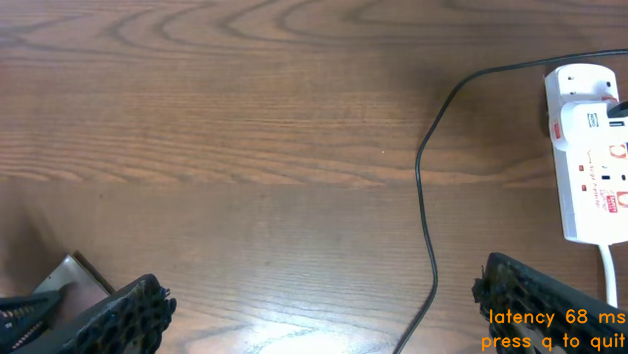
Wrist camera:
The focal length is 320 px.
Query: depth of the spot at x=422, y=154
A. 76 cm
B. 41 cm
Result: B.
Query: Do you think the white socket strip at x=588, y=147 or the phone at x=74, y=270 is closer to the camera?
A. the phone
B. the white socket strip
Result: B.
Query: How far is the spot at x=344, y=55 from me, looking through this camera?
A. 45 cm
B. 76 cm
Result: A.
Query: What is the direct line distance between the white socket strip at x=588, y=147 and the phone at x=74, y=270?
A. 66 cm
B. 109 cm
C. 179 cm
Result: A.
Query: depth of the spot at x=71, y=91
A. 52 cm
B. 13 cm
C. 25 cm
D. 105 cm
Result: A.
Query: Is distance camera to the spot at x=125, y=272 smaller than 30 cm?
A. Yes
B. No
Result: B.
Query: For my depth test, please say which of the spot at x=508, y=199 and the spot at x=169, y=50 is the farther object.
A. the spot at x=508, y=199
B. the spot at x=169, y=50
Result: B.
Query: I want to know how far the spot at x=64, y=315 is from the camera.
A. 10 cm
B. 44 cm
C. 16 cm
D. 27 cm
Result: B.
